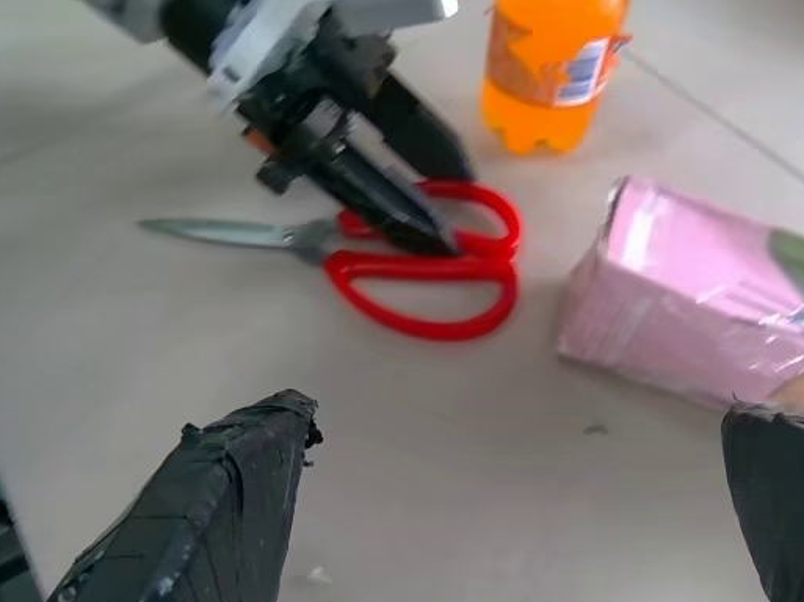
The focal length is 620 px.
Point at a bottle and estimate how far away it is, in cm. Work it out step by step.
Location: (554, 46)
Edges: (486, 68), (606, 79)
Size in pixels = √((606 − 486)² + (79 − 68)²) = 121 px
True size ≈ 5.7 cm
Distance = focal length × true size / size in pixels = 620 × 5.7 / 121 = 29.2 cm
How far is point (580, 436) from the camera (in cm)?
22.2
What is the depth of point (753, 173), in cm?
32.0
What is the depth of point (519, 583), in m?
0.190
